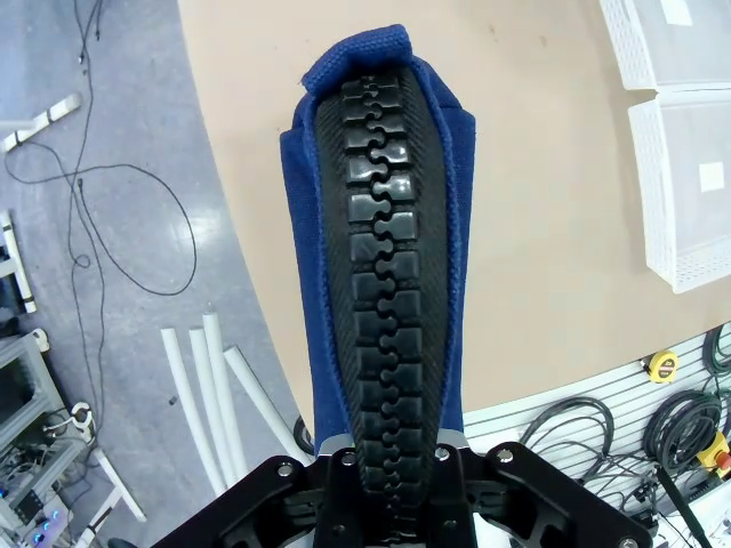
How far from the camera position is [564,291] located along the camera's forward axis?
44.0cm

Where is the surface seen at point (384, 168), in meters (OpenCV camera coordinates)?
(0.003, -0.020, 0.072)

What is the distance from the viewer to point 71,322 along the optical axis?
148.8cm

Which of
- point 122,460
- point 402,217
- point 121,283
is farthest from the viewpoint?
point 122,460

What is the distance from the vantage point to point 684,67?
0.35m

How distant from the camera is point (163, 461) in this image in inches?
66.57

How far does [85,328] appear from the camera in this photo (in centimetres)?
149.4

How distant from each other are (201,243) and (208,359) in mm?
453

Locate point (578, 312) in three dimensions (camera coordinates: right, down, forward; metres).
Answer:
(0.255, 0.039, 0.447)

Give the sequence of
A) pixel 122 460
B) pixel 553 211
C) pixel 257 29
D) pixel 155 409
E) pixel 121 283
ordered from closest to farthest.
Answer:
1. pixel 257 29
2. pixel 553 211
3. pixel 121 283
4. pixel 155 409
5. pixel 122 460

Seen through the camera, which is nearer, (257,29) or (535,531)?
(535,531)

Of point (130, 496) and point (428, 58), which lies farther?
point (130, 496)

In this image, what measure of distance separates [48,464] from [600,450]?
215.7 centimetres

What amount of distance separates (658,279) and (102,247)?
1.69 meters

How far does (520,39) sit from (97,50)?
60.35 inches

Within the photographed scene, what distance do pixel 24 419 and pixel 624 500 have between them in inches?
85.97

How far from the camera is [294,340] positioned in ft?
1.54

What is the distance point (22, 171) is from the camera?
129.1cm

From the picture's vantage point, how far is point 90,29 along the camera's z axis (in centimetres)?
111.9

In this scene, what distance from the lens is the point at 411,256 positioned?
73mm

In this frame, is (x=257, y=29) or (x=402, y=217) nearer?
(x=402, y=217)

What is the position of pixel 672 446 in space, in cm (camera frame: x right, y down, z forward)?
(66.0, 36.0, 66.0)

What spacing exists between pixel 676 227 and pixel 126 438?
2157mm
